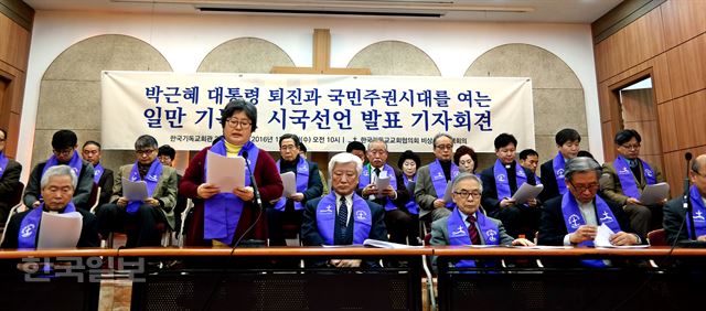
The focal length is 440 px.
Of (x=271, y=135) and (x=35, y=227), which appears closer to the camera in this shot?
(x=35, y=227)

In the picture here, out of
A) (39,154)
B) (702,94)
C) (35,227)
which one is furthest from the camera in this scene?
(39,154)

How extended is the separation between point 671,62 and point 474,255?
414cm

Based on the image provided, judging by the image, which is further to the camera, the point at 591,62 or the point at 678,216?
the point at 591,62

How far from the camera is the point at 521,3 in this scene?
16.6ft

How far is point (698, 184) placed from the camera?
2385 millimetres

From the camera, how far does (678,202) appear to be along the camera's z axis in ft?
7.68

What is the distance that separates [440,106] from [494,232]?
9.00 feet

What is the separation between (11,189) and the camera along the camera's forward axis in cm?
351

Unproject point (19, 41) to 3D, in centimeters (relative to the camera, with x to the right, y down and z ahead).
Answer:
(-367, -126, 486)

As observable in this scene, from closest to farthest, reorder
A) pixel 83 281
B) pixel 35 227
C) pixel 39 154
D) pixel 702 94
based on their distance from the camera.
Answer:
pixel 83 281, pixel 35 227, pixel 702 94, pixel 39 154

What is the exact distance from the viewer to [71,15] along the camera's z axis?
5.17m

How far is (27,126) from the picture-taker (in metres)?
4.88

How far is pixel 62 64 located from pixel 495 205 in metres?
4.92

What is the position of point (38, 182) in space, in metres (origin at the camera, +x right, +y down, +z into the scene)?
(-2.34, 0.20, 3.29)

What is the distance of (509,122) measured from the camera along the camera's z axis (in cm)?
488

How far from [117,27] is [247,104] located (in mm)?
4019

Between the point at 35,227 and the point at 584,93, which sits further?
the point at 584,93

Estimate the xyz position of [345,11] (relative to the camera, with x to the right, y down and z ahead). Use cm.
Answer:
(-9, -171, 524)

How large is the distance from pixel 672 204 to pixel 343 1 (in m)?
3.82

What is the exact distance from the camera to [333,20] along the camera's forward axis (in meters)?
5.38

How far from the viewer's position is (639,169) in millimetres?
3715

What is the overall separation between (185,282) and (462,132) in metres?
3.76
